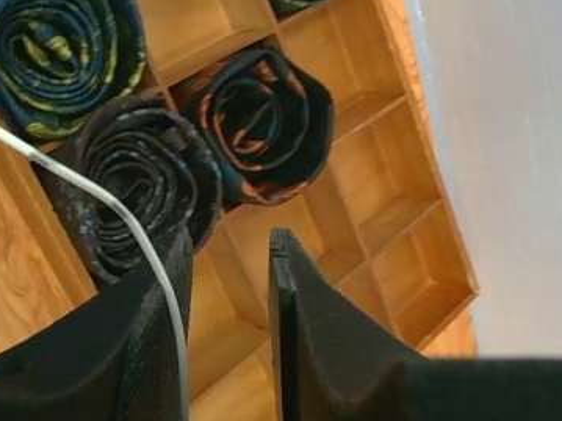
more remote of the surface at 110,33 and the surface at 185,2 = The surface at 185,2
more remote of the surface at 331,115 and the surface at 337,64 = The surface at 337,64
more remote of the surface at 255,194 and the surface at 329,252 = The surface at 329,252
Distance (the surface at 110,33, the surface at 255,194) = 115 mm
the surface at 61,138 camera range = 323 mm
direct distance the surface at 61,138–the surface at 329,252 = 222 mm
